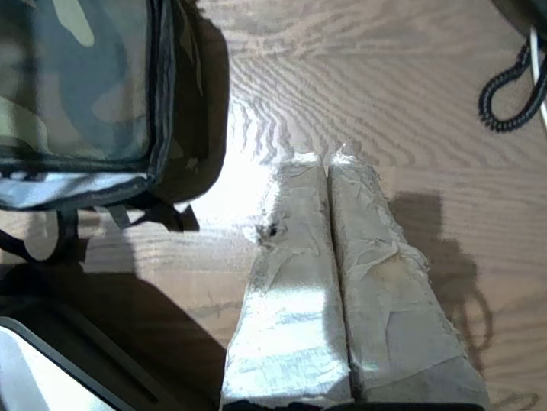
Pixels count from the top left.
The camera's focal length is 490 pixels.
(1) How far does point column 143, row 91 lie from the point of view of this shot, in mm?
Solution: About 446 mm
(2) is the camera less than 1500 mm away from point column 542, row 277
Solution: Yes
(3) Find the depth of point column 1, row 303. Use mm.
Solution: About 406 mm
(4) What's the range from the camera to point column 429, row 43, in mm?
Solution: About 597 mm
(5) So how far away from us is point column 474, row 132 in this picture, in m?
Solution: About 0.600 m
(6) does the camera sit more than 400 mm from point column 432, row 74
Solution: Yes
